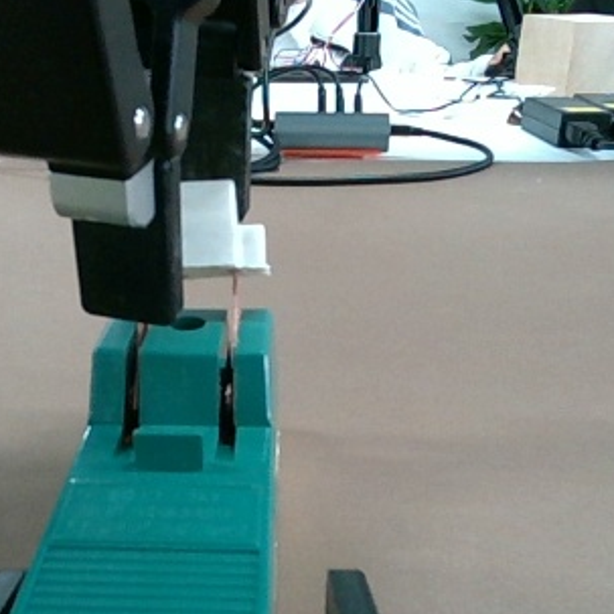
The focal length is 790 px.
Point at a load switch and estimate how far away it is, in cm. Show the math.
Location: (144, 550)
Edges: (37, 547), (274, 551)
Span in the image = √((274 − 37)² + (551 − 547)²) = 237 px
Real span ≈ 4.4 cm
Distance from the camera = focal length × real span ÷ span in the image = 790 × 4.4 ÷ 237 = 14.7 cm
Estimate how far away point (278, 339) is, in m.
0.302
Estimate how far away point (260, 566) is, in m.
0.142
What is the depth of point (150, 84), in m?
0.140
